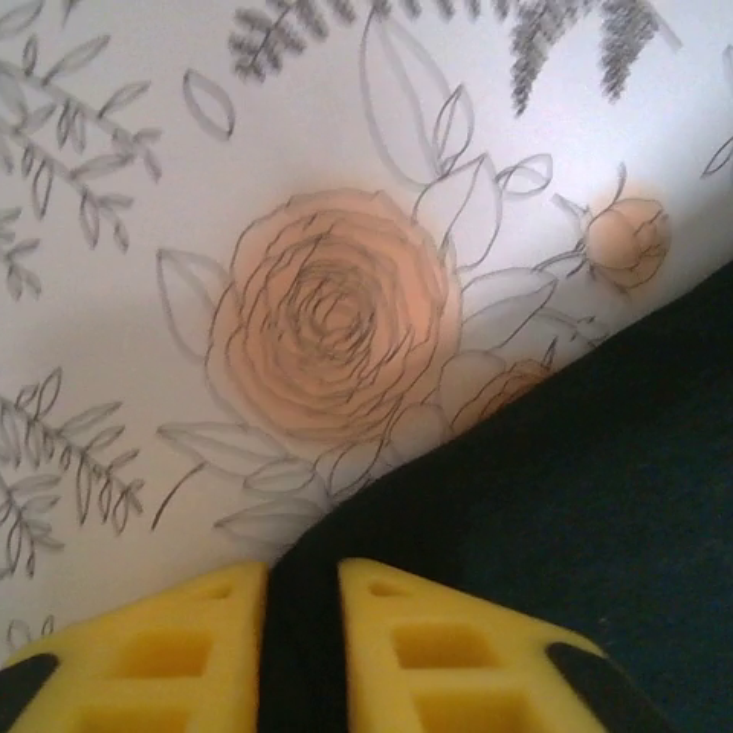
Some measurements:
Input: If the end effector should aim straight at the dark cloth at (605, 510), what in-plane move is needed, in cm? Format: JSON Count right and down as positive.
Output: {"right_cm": 5.5, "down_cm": -0.3}
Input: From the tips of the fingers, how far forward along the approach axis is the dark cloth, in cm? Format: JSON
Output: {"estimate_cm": 1.4}
